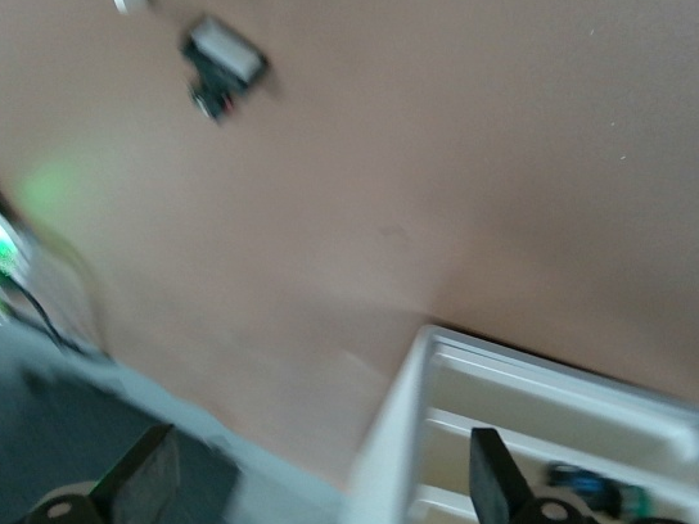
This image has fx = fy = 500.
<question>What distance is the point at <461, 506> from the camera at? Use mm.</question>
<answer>385 millimeters</answer>
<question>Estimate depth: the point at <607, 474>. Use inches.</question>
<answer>16.0 inches</answer>
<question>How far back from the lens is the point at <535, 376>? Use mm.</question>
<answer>459 millimeters</answer>
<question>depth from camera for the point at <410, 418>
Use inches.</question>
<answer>16.2 inches</answer>
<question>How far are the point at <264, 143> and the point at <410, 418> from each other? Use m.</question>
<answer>0.251 meters</answer>
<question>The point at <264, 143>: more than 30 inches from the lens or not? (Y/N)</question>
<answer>N</answer>
